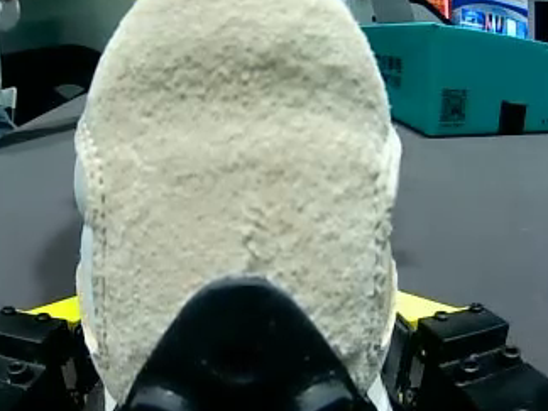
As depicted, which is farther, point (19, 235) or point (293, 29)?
point (19, 235)

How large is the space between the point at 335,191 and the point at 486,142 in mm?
429

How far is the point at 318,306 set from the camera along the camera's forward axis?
63 millimetres

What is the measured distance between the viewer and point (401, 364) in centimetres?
8.6

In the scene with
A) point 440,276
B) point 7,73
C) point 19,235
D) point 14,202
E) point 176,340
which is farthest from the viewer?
point 7,73

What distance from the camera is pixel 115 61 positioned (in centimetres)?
6.1

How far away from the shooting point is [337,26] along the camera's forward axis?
0.064 meters

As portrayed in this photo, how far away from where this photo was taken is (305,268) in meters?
0.063

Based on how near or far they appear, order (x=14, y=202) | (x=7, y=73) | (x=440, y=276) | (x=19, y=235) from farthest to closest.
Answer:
(x=7, y=73), (x=14, y=202), (x=19, y=235), (x=440, y=276)

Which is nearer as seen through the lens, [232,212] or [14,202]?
[232,212]

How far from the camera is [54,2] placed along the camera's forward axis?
1.994 metres

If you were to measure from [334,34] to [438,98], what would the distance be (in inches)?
15.49

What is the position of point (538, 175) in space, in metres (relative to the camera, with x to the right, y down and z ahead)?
(0.276, -0.022, 0.297)

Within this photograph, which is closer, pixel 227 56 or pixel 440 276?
pixel 227 56

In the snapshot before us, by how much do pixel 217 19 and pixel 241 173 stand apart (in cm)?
2.9

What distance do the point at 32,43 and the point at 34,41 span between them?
20mm

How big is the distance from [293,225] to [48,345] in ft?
0.194

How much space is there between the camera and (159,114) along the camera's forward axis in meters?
0.062

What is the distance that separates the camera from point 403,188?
277 mm

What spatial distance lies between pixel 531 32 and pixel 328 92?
8.337 meters

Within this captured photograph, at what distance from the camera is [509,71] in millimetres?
390

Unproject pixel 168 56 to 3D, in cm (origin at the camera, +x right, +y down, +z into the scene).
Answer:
(-1.9, -2.7, 6.0)

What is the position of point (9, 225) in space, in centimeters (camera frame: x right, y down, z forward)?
(-19.1, 2.0, 20.9)
